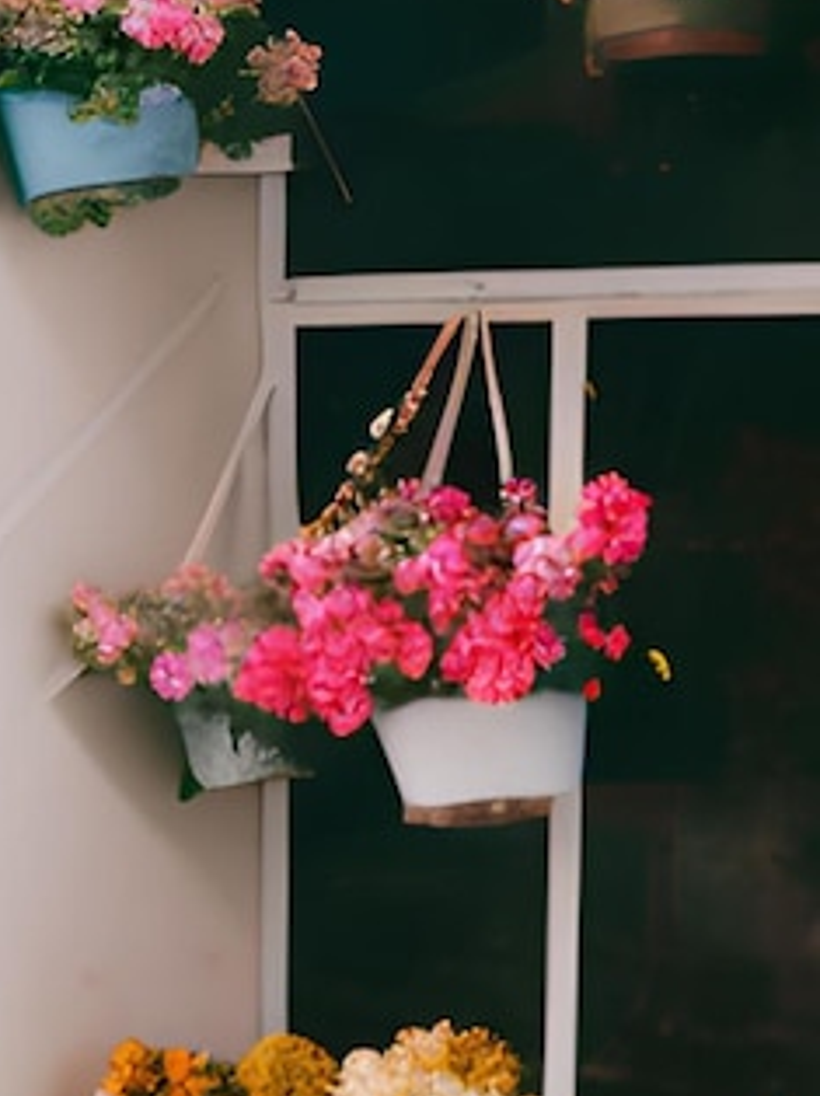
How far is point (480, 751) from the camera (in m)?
6.21
